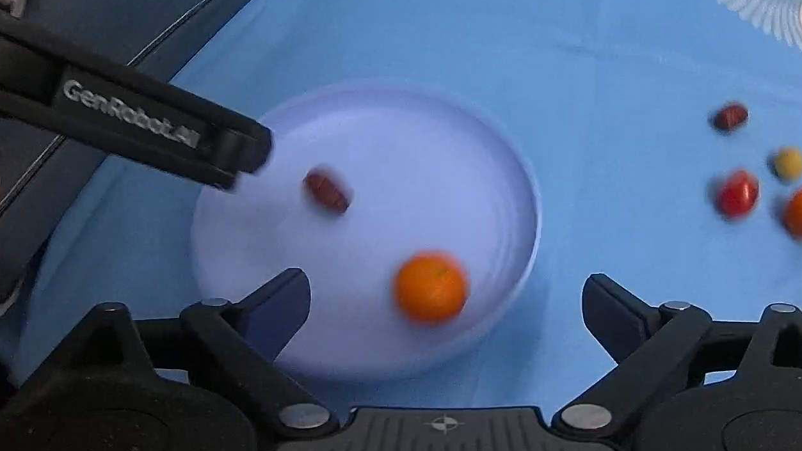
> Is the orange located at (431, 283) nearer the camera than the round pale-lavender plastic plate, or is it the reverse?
orange
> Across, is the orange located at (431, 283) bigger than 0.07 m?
no
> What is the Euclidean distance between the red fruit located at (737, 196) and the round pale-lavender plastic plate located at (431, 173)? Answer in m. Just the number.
0.201
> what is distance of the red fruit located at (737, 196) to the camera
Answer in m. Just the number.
0.271
